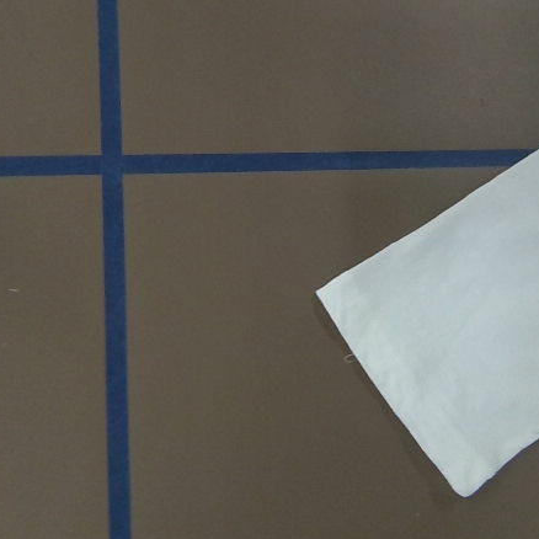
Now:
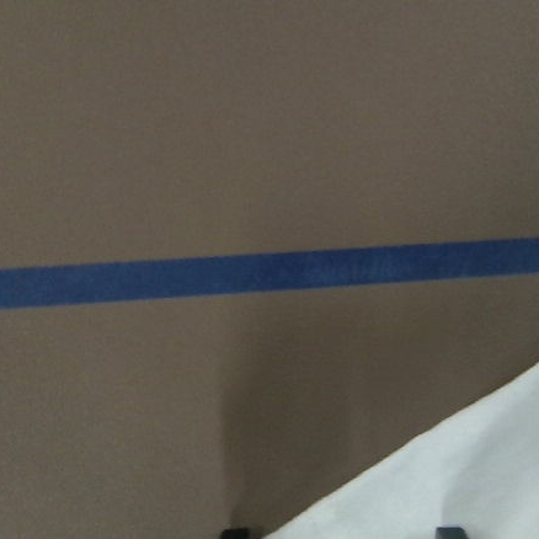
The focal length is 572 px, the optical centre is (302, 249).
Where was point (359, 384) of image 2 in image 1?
[363, 219]
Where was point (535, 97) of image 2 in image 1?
[445, 84]
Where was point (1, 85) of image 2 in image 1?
[191, 67]
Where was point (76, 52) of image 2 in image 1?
[227, 53]
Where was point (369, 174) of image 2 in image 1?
[366, 117]
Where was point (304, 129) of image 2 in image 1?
[335, 94]
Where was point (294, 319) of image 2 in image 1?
[331, 186]
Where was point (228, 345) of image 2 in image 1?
[299, 197]
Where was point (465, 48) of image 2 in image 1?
[411, 59]
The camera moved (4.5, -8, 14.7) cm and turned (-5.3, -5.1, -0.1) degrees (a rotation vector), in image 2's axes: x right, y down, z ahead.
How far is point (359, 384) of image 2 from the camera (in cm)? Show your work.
Same point in image 1: (363, 219)
Lens distortion: small
With the camera's turn undone = (363, 219) rotated by (5.3, 5.1, 0.1) degrees = (416, 165)
Shift in y = 165 - 384 = -219 px
Pixels from centre = 165 - 249 = -84 px
Depth = (focal length × move down - pixels from centre × move ahead) / shift = (572 × (-8) - (-84) × 14.7) / (-219) = (-4576 - (-1234.8)) / (-219) = -3341.2 / (-219) = 15.3 cm
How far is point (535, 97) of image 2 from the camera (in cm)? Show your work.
Same point in image 1: (445, 84)
Lens distortion: small
With the camera's turn undone = (445, 84) rotated by (5.3, 5.1, 0.1) degrees = (507, 20)
Shift in y = 20 - 97 = -77 px
Pixels from centre = 20 - 249 = -229 px
Depth = (focal length × move down - pixels from centre × move ahead) / shift = (572 × (-8) - (-229) × 14.7) / (-77) = (-4576 - (-3366.3)) / (-77) = -1209.7 / (-77) = 15.7 cm
